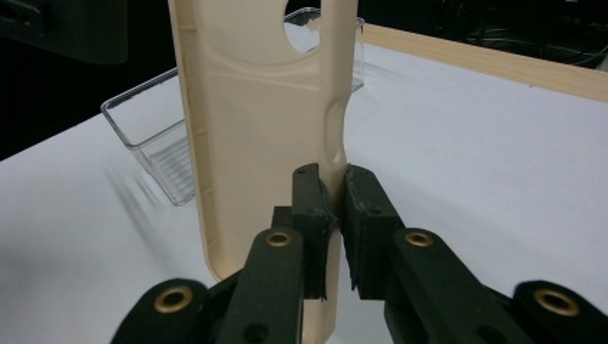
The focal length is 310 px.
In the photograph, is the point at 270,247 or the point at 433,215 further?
the point at 433,215

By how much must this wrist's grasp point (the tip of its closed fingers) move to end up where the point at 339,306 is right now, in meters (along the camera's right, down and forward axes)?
(0.014, 0.078, 0.083)

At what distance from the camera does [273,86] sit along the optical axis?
0.310 feet

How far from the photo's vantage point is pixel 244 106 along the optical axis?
10.5 centimetres

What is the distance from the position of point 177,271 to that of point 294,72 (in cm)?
20.0

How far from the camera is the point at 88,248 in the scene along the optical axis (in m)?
0.262

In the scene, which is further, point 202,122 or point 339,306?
point 339,306

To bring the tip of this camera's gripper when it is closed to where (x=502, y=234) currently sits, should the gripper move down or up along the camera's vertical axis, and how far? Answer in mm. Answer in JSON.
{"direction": "down", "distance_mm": 36}

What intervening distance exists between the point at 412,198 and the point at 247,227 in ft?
0.501

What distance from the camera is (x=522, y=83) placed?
35.2 centimetres

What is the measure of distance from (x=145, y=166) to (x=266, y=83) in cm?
19.4

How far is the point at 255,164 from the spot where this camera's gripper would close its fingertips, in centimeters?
2.7

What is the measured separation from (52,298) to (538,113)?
1.428 feet

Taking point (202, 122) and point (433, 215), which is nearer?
point (202, 122)

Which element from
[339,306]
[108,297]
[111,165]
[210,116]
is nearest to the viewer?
[210,116]

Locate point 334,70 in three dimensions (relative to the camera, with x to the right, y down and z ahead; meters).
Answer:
(0.007, -0.023, 0.070)

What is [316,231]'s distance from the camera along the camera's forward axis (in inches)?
2.74

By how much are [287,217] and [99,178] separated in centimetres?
32.6

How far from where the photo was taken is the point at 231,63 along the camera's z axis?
0.103 metres

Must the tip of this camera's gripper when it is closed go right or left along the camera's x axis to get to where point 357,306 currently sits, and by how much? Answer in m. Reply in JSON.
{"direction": "right", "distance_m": 0.025}

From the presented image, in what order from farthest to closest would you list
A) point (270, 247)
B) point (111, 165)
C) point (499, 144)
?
point (111, 165), point (499, 144), point (270, 247)

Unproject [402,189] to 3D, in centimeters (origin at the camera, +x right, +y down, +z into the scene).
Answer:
(8.0, 1.5, 25.1)

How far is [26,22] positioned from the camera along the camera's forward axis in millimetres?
94

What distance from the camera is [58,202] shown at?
310 mm

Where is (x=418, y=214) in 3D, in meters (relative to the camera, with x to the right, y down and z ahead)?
(0.085, 0.032, 0.232)

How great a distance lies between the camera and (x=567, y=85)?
0.337 meters

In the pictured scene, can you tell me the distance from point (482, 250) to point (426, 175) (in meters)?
0.073
